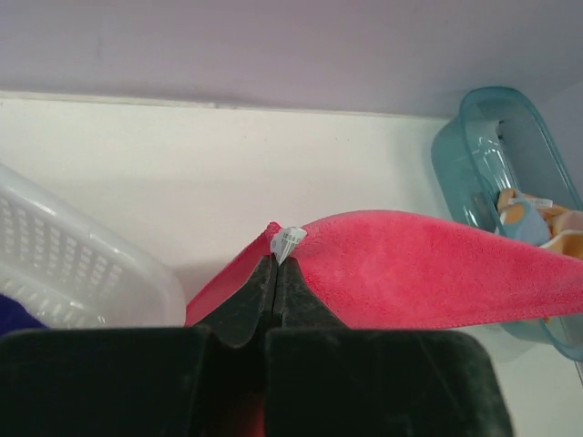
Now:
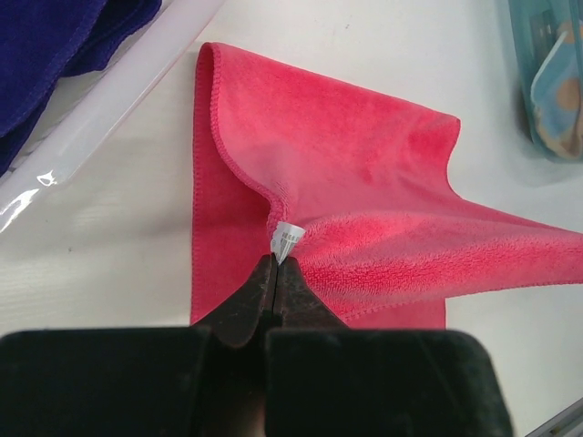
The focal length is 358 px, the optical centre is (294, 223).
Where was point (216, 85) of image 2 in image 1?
hidden
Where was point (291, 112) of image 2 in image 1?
hidden
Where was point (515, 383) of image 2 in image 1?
out of view
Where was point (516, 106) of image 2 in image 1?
hidden
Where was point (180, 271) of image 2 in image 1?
out of view
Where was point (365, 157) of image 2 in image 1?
hidden
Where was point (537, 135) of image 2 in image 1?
hidden
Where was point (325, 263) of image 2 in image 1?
moved
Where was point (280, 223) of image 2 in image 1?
moved
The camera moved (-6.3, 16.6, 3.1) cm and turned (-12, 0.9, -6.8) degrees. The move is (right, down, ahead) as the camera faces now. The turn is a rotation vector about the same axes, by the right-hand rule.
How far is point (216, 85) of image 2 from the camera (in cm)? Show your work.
Match in image 1: hidden, so can't triangulate
Depth ≈ 26.8 cm
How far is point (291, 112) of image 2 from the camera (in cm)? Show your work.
Match in image 1: hidden, so can't triangulate
Depth ≈ 29.7 cm
